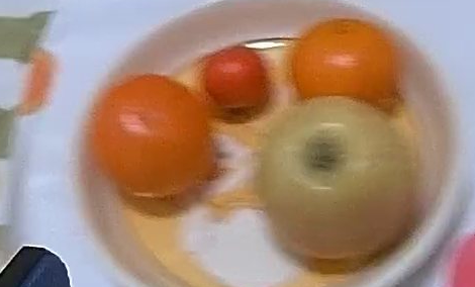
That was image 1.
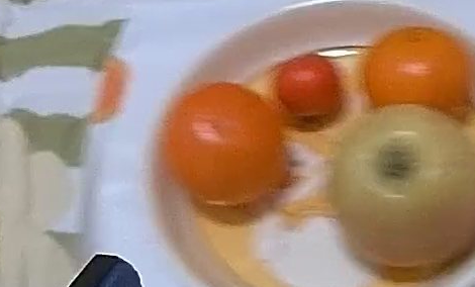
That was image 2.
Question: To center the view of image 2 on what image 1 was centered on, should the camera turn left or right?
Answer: right

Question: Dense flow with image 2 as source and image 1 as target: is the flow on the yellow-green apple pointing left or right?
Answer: left

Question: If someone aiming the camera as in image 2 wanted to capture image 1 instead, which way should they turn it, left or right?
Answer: right

